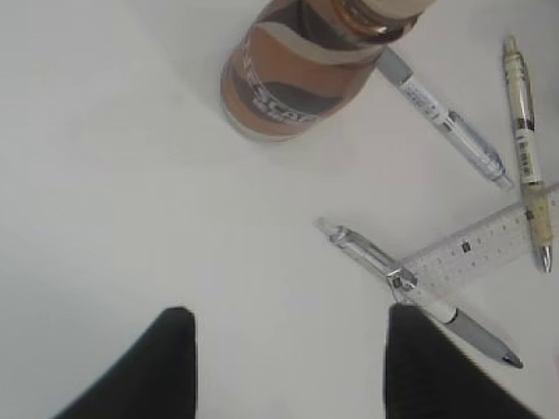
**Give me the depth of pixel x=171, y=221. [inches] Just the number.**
13.1

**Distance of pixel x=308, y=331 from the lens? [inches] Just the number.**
13.8

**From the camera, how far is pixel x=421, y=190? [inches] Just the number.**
15.0

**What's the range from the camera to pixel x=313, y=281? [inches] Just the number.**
13.9

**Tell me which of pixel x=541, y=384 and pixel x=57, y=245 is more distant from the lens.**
pixel x=541, y=384

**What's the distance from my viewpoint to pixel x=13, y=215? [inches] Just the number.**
12.2

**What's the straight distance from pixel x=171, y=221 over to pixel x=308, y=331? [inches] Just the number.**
3.7

